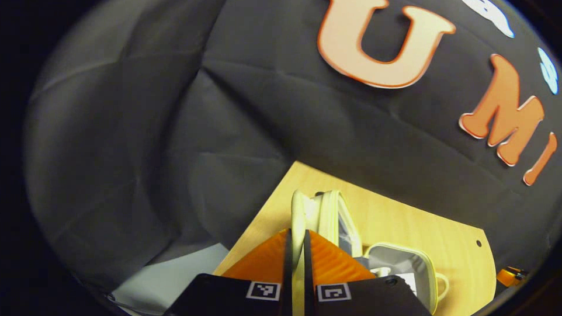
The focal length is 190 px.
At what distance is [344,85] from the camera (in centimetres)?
44.6

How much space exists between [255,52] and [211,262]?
3.946 ft

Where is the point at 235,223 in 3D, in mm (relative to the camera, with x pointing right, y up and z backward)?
(-234, -367, -860)

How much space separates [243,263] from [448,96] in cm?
57.8

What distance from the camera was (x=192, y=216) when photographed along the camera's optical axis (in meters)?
0.829

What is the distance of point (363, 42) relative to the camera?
0.346m

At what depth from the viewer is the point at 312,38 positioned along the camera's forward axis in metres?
0.392

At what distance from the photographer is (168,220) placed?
2.382 ft

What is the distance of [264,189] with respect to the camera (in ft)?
2.591

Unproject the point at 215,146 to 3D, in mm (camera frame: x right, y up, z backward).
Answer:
(-256, 50, -693)

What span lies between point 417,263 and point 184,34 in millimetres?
1028

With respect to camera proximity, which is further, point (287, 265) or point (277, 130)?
point (277, 130)

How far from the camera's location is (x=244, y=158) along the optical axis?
2.430ft

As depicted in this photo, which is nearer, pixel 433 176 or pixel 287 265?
pixel 287 265

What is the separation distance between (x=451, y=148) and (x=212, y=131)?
828mm

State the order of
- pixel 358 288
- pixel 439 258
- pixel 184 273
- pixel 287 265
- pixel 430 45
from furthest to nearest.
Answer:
pixel 184 273 > pixel 439 258 > pixel 430 45 > pixel 287 265 > pixel 358 288

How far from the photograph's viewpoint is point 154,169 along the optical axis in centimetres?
59.2

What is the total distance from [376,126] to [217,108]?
1.716 feet

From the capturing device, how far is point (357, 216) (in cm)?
58.5

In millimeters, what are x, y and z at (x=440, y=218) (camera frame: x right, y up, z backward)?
(755, -343, -610)

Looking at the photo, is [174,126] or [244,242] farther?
[174,126]

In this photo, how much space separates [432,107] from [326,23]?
1.245ft

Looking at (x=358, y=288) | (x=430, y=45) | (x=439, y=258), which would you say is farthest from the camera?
(x=439, y=258)
